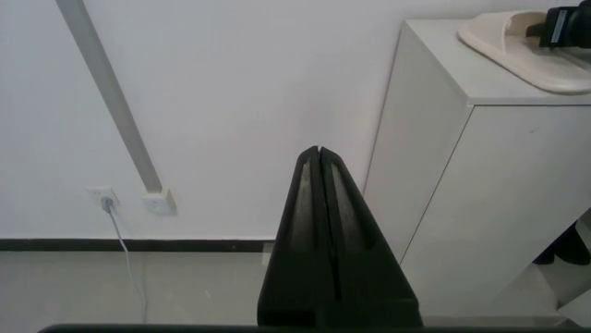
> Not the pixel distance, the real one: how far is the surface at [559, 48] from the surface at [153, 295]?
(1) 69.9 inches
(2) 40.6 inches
(2) 40.6 inches
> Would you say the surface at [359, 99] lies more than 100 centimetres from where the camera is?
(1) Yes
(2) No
(2) No
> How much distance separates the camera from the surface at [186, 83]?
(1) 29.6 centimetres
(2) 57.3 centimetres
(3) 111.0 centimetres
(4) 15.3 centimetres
(2) 57.3 centimetres
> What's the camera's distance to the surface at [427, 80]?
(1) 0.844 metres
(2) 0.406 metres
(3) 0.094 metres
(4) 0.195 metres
(2) 0.406 metres
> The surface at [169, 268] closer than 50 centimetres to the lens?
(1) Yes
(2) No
(2) No
